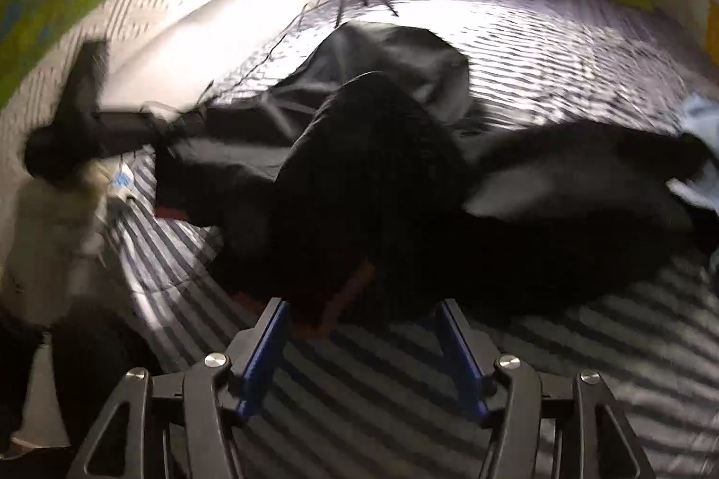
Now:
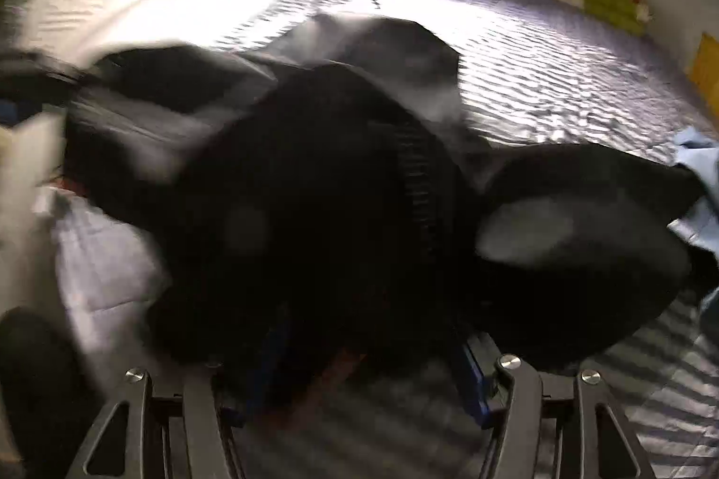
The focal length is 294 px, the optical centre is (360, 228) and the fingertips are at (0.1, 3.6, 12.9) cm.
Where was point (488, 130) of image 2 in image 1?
[493, 117]
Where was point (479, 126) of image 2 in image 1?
[485, 115]
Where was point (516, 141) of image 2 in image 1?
[518, 124]
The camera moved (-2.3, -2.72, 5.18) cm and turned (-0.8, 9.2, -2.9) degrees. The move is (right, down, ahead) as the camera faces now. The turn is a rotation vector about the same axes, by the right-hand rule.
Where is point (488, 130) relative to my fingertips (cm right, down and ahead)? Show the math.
Same point in image 1: (493, 117)
Lens distortion: too large to triangulate
Depth by eye ~ 29.7 cm
Right of the camera ~ 14.5 cm
Down from the camera ~ -11.2 cm
From the fingertips = (right, down, depth) - fingertips = (14.5, -11.2, 29.7) - (0.1, 3.6, 12.9) = (14.4, -14.8, 16.8) cm
Would closing now pinch that exact spot? no
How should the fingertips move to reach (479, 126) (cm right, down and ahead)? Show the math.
Same point in image 1: (485, 115)
Lens distortion: too large to triangulate
Depth by eye ~ 30.1 cm
Right of the camera ~ 13.6 cm
Down from the camera ~ -11.6 cm
From the fingertips = (right, down, depth) - fingertips = (13.6, -11.6, 30.1) - (0.1, 3.6, 12.9) = (13.5, -15.2, 17.2) cm
Would closing now pinch that exact spot? no
